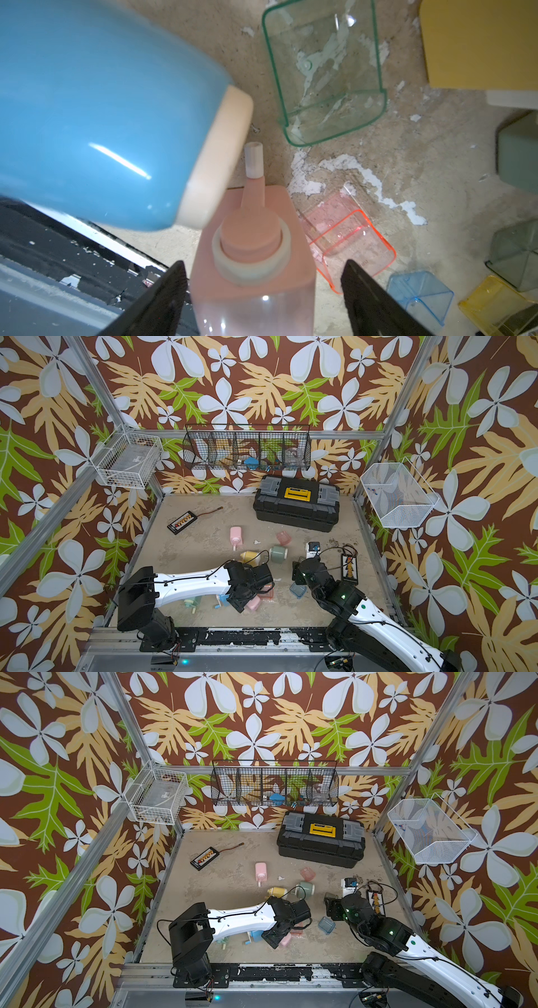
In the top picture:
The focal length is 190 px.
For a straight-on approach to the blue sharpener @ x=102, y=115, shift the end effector 3.2 cm to the left and 7.9 cm up.
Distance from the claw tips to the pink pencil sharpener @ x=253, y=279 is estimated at 2.8 cm.
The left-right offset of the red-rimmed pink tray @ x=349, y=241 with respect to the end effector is 7.7 cm to the right.
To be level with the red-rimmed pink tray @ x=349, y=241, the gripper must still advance 6.5 cm.
